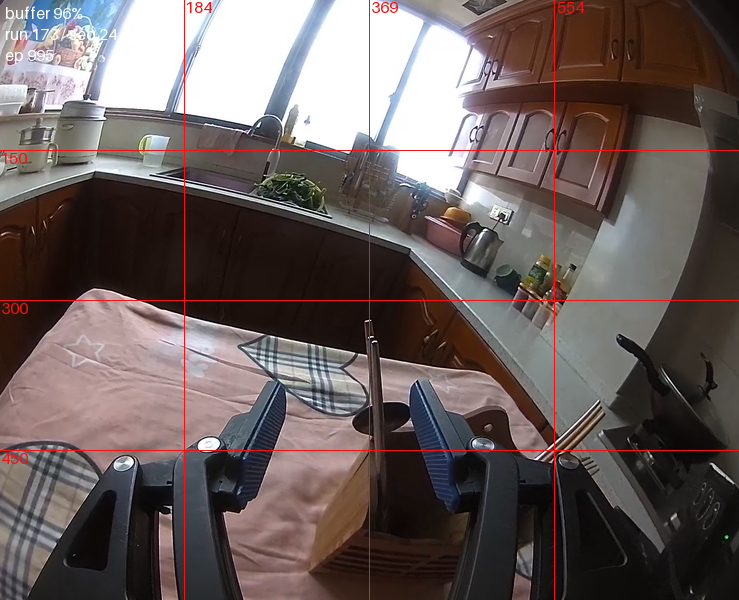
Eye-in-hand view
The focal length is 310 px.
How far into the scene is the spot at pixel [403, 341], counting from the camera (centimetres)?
115.7
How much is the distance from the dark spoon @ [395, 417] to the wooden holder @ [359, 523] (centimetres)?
6.6
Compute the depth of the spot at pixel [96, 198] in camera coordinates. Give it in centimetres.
84.0
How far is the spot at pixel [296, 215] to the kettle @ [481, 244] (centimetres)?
85.2
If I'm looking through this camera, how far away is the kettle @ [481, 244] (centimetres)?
137.4
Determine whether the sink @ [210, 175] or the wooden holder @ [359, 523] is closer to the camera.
wooden holder
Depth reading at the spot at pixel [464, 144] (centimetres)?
151.9
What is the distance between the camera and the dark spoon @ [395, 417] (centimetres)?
16.4
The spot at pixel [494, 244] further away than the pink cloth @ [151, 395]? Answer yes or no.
yes
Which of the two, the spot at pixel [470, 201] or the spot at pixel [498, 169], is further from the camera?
spot at pixel [470, 201]
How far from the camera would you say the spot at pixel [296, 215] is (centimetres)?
110.9
